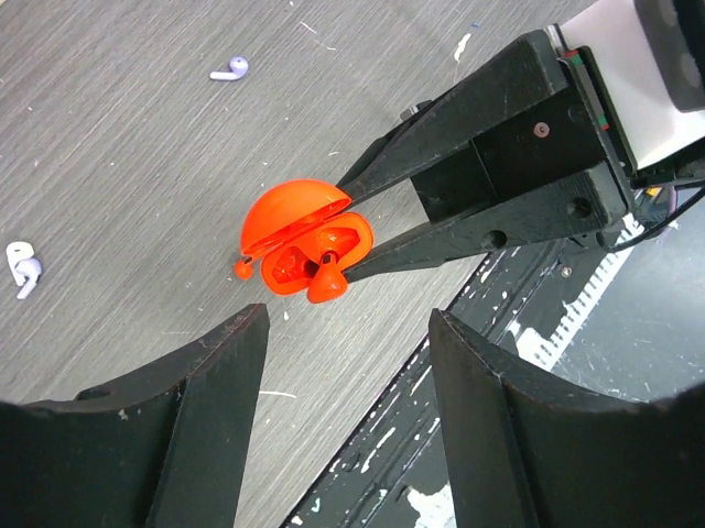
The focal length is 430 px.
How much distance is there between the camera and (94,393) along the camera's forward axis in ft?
0.239

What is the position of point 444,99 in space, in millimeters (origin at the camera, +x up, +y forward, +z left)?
(62, 160, -34)

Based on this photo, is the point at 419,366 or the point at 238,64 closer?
the point at 238,64

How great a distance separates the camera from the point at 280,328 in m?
0.377

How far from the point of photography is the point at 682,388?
1.576ft

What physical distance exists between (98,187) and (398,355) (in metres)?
0.293

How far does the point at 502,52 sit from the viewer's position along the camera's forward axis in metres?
0.144

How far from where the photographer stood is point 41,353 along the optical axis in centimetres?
33.3

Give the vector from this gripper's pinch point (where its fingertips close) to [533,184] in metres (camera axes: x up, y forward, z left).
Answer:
(0.050, 0.025, -0.076)

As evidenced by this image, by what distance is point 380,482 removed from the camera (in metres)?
0.397

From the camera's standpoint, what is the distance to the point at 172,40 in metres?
0.356

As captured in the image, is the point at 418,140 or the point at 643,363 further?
the point at 643,363

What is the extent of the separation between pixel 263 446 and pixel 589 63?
1.173 feet

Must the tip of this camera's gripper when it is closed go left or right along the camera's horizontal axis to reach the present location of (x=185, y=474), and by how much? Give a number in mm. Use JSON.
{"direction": "left", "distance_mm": 27}

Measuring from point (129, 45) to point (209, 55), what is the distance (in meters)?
0.063

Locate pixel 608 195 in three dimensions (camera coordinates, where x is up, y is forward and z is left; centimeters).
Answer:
(2.4, 14.6, -8.7)

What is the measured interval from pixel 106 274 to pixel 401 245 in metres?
0.274

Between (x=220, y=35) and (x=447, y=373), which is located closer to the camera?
(x=447, y=373)

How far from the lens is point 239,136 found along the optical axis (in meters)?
0.369

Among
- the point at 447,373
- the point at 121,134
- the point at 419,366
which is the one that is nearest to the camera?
the point at 447,373

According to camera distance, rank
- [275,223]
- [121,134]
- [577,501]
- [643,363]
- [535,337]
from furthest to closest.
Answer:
[643,363], [535,337], [121,134], [275,223], [577,501]

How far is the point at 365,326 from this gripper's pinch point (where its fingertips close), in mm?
250

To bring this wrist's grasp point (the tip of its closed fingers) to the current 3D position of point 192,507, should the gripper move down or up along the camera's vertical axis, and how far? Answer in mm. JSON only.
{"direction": "down", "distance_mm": 29}

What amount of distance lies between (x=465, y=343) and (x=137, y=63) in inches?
14.47

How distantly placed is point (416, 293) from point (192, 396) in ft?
1.122

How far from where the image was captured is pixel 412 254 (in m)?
0.178

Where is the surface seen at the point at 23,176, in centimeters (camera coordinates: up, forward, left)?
(6.9, 33.0, 25.4)
